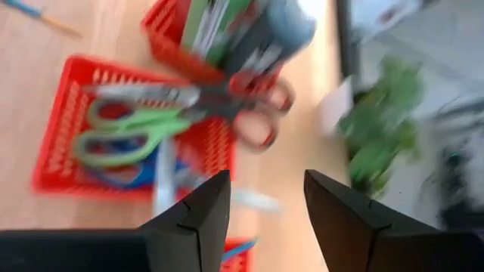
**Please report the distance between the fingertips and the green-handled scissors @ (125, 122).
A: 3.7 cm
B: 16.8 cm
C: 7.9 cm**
B: 16.8 cm

